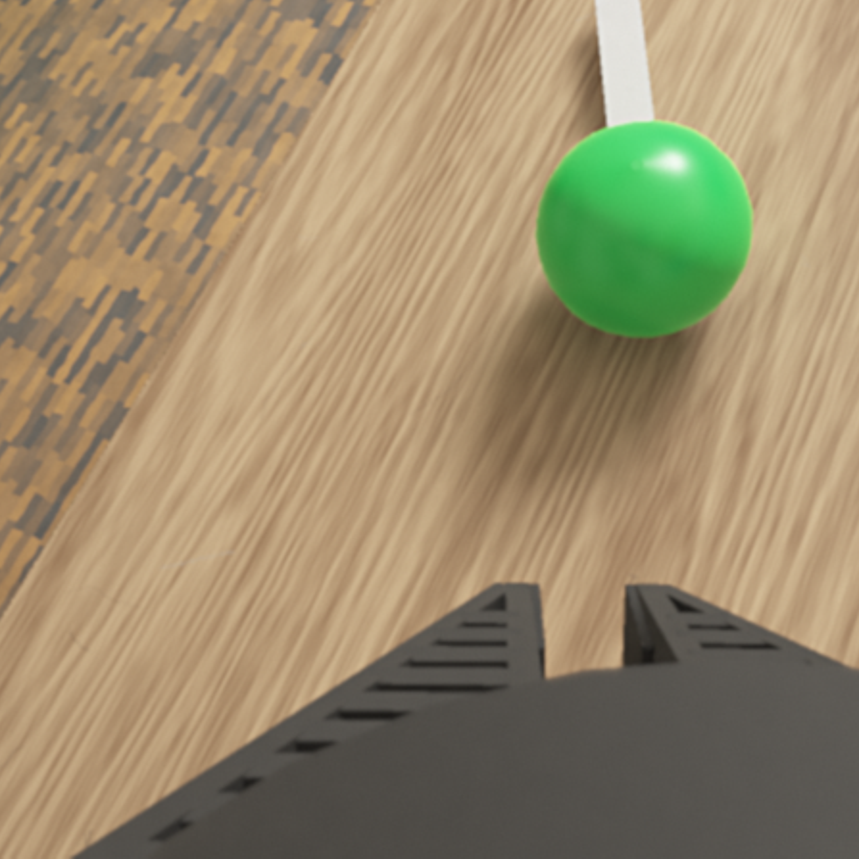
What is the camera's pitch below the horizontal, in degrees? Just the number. 63
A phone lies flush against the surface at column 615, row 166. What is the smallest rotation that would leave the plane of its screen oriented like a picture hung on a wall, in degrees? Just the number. 80
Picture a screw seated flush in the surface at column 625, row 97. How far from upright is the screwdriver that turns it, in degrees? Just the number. 0
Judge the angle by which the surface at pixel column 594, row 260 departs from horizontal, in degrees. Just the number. 51
